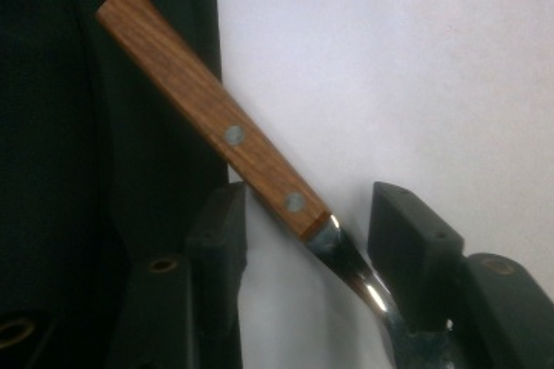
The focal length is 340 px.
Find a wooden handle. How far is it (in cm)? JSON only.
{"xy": [150, 42], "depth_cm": 8.3}
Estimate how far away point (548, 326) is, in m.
0.051
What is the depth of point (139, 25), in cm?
8.2
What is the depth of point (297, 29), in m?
0.111
